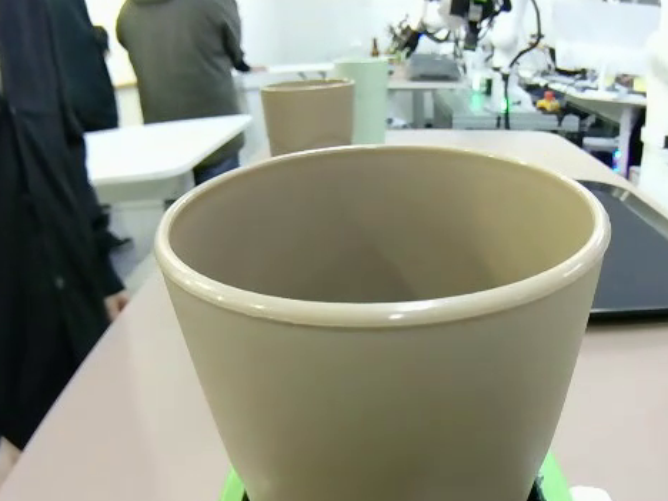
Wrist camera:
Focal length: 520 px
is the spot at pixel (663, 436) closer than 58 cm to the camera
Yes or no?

Yes.

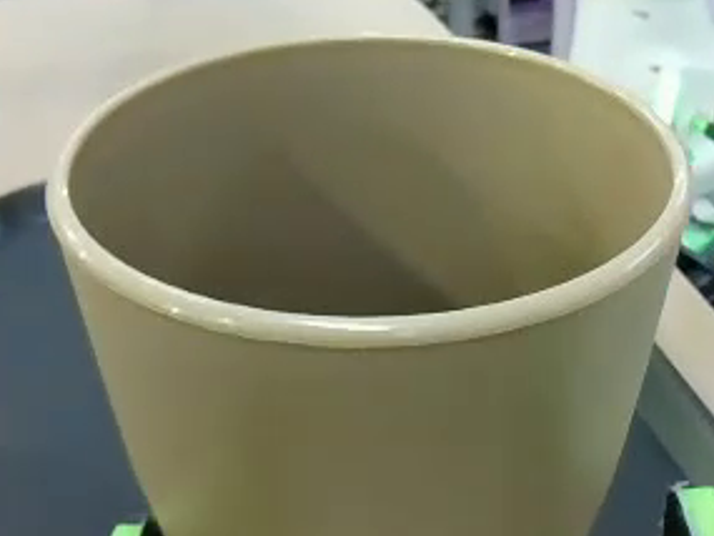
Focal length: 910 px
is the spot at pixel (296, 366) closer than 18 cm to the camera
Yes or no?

Yes.

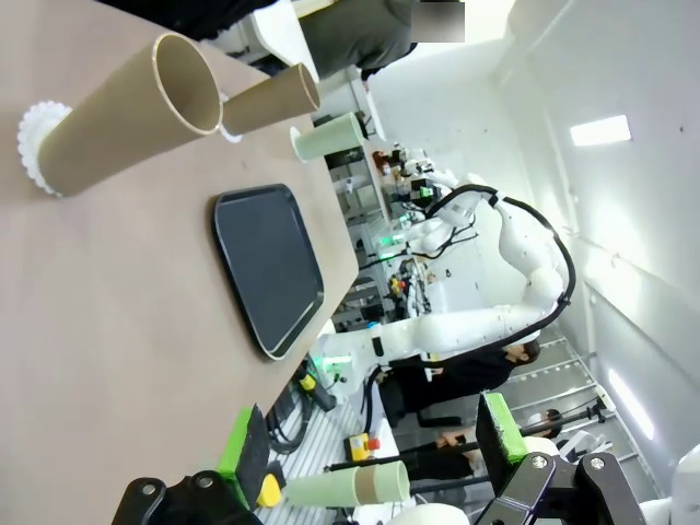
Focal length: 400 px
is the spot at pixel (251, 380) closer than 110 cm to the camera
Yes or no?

Yes.

